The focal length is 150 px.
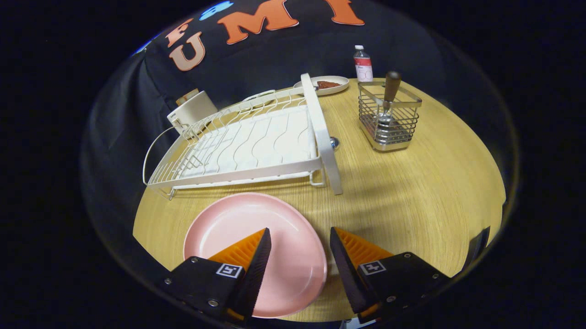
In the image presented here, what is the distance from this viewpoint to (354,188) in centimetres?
17.0

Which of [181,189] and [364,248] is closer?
[364,248]

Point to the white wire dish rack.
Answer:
[256,141]

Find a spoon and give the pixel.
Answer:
(390, 98)

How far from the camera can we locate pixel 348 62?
1.395 feet

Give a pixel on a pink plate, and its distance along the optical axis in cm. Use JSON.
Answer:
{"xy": [238, 228], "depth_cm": 17.1}

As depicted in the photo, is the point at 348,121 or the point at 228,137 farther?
the point at 228,137

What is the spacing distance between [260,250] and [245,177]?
0.316 feet

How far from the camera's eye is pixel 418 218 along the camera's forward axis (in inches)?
4.70

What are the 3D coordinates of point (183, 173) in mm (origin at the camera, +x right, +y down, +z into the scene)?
(-281, 10, 293)

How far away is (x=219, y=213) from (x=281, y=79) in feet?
2.04

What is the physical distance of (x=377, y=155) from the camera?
19.1 cm

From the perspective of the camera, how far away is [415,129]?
20.2 cm

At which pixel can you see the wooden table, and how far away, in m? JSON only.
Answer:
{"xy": [412, 192], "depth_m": 0.141}

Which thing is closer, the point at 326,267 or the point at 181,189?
the point at 326,267

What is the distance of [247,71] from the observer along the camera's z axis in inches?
19.39

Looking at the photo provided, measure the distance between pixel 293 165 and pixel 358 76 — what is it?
46.2 centimetres

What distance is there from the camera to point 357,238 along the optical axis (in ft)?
0.34

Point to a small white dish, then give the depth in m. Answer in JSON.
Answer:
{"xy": [342, 87], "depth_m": 0.342}

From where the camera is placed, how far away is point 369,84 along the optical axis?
0.17 metres

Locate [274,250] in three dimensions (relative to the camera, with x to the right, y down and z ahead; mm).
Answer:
(-26, 102, 144)

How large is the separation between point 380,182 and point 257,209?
6.28 inches

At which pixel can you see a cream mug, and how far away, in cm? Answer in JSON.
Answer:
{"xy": [192, 112], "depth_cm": 39.5}
